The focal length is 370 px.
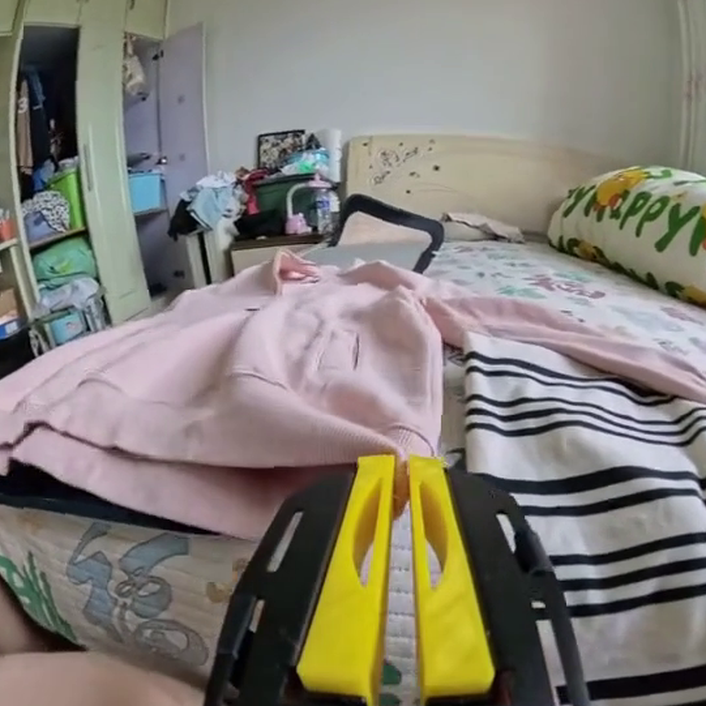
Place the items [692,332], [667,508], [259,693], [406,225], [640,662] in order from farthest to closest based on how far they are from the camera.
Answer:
[406,225] > [692,332] > [667,508] > [640,662] > [259,693]

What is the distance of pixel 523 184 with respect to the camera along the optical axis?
212.0 cm

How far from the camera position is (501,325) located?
0.543 meters

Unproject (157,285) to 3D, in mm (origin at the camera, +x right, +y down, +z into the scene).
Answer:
(-1725, -681, 3114)

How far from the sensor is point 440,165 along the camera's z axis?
226.2 centimetres

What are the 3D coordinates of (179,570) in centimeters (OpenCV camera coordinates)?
(-14.0, 15.4, 23.1)

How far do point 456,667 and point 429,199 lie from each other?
100.60 inches

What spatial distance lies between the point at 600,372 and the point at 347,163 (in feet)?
8.108

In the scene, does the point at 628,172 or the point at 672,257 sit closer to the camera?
the point at 672,257

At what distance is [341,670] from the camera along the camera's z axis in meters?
0.047

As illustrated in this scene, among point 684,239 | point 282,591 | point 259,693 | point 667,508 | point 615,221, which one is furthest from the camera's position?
point 615,221

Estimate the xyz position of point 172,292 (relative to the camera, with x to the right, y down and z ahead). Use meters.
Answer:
(-1.546, -0.584, 3.071)

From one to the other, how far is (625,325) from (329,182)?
203.7 centimetres

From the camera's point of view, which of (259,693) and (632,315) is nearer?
(259,693)

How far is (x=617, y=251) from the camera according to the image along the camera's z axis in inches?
50.96

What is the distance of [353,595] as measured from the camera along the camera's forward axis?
0.208 ft

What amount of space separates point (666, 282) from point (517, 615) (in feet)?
4.952

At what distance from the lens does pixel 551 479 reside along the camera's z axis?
23.9 cm

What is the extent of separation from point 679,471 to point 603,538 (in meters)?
0.100

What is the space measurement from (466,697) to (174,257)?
11.654ft

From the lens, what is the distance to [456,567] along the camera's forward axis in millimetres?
67

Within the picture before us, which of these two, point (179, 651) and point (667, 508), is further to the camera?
point (179, 651)

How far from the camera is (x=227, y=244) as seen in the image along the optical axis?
2368 mm
